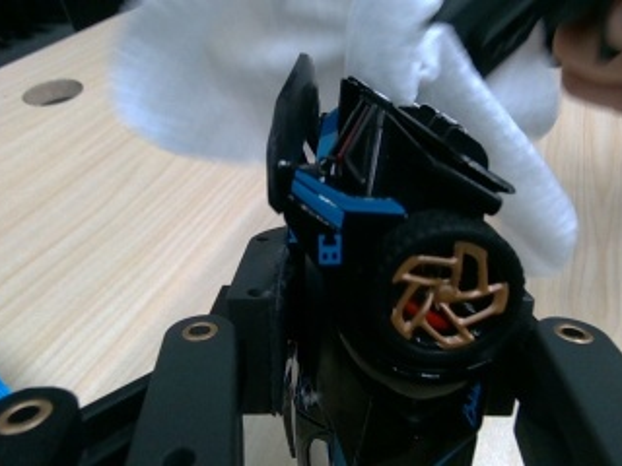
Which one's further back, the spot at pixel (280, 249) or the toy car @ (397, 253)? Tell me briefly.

the spot at pixel (280, 249)

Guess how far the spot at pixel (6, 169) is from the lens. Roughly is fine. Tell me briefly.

It's about 302 mm away.

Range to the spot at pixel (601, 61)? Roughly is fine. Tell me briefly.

135 mm.

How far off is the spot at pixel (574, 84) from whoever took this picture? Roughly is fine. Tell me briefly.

Around 165 mm.

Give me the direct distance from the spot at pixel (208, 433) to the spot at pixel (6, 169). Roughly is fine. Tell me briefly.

330 mm

